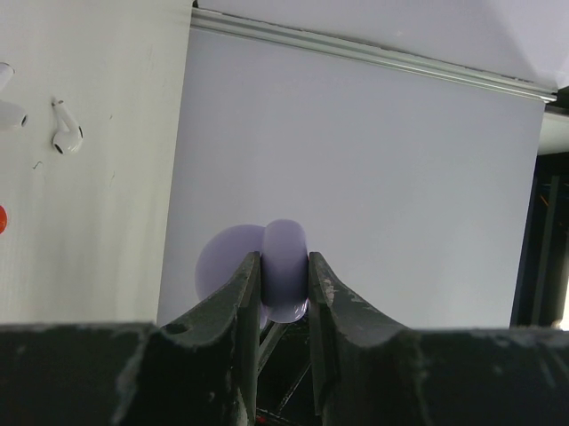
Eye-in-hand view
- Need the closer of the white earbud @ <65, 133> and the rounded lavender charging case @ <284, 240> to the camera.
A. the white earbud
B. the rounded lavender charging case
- B
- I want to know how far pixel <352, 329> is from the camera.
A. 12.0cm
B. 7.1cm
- B
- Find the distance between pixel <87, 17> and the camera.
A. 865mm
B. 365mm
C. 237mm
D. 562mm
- C
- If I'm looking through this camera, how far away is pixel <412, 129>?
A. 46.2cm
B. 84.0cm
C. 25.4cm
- B
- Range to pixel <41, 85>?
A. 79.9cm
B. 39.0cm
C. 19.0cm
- C
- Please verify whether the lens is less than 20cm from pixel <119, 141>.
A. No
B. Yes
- A
